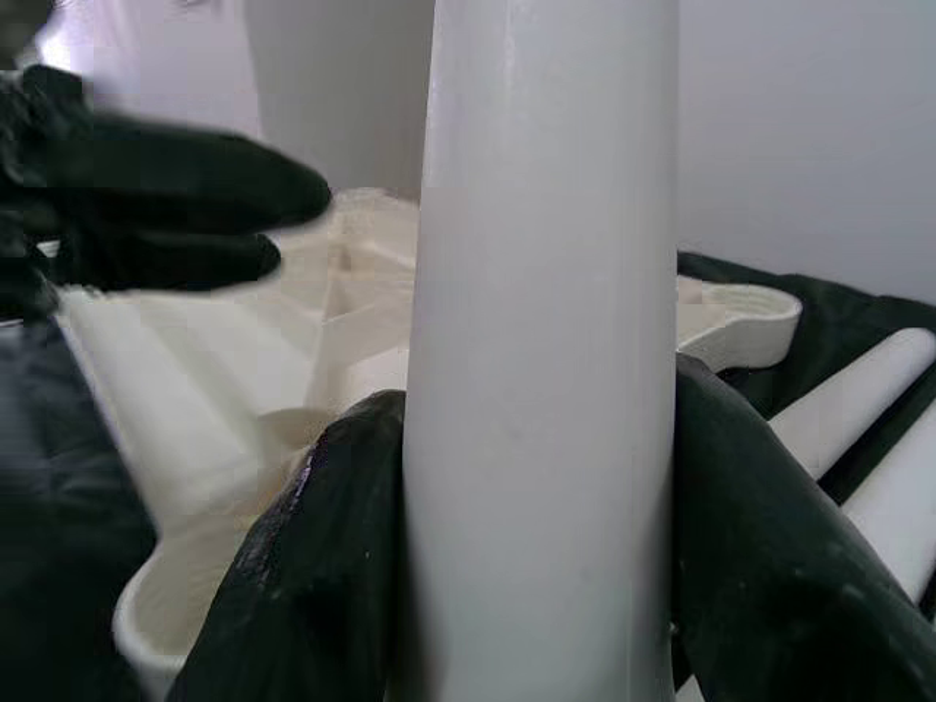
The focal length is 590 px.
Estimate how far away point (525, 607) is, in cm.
6.4
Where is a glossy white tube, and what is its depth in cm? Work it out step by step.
Position in the image: (541, 401)
Endpoints: (411, 349), (671, 352)
Span in the image = sqrt((671 - 411)**2 + (352 - 349)**2) = 260 px
Actual span ~ 3.2 cm
Depth = focal length * actual span / span in the image = 590 * 3.2 / 260 = 7.3 cm
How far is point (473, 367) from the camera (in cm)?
6.9
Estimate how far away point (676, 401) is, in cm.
7.4
